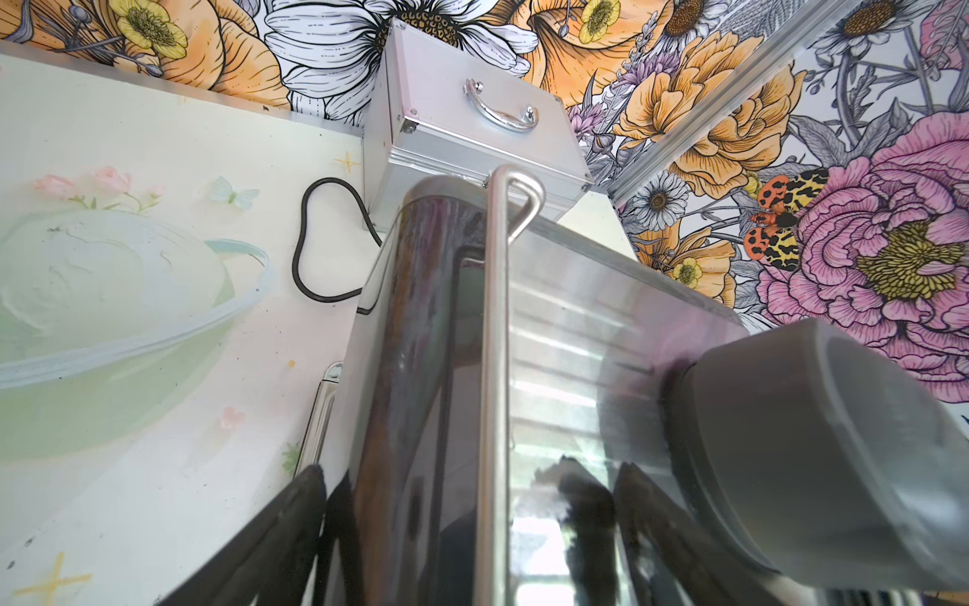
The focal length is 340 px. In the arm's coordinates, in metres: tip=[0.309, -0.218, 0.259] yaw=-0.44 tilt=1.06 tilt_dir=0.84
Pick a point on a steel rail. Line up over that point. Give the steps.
Steel rail: at (495, 366)
Where the gripper would land: (338, 497)
Error right in the image ≈ -0.009 m (measured in the arm's xy plane; from this camera angle, the point appears right of the landing spot)
Error up in the image ≈ 0.022 m
Image right, in the arm's axes = (cos(yaw), sin(yaw)) = (cos(-0.44), sin(-0.44)) = (0.905, -0.426)
Image up, in the arm's axes = (-sin(yaw), cos(yaw)) = (0.426, 0.905)
Move = error right × image right + error up × image up = -0.009 × (0.905, -0.426) + 0.022 × (0.426, 0.905) = (0.001, 0.024) m
Goal = tip + move = (0.309, -0.218) + (0.001, 0.024) = (0.310, -0.194) m
Length of the move = √(0.001² + 0.024²) = 0.024 m
Lined up before moving (within 0.02 m)? 0.024 ≥ 0.02, so no
